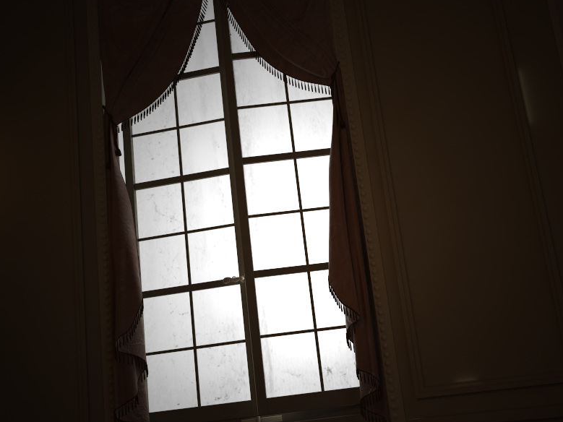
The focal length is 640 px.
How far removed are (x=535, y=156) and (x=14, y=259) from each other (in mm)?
2544

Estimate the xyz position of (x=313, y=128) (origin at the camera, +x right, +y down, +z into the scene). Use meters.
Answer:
(0.17, -0.45, 3.51)

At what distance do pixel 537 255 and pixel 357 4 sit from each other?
5.16 feet

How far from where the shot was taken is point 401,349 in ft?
9.41

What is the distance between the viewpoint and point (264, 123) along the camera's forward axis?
11.6 feet

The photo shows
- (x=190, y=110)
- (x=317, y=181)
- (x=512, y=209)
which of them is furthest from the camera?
(x=190, y=110)

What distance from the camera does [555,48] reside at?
2746mm

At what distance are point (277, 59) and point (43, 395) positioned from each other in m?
2.07

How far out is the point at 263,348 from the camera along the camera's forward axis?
3.19 meters

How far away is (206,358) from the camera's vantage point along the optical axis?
3.35 meters

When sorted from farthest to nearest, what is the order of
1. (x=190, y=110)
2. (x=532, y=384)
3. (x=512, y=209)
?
(x=190, y=110) → (x=512, y=209) → (x=532, y=384)

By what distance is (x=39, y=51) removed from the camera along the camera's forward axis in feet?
11.9

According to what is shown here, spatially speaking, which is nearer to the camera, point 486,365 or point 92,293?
point 486,365

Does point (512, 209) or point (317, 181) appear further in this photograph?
point (317, 181)

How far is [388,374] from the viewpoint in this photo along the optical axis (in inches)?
113

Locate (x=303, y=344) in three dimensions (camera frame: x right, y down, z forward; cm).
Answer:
(11, 67, 318)

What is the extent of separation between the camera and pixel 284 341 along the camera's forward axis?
3.19m

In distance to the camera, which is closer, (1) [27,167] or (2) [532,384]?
(2) [532,384]

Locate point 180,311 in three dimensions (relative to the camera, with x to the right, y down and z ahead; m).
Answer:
(-0.54, 0.54, 3.44)

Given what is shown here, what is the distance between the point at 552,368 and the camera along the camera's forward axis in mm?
2533

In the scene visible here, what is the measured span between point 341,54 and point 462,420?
1874 mm

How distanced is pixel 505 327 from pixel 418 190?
744mm

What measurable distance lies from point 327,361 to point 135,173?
154cm
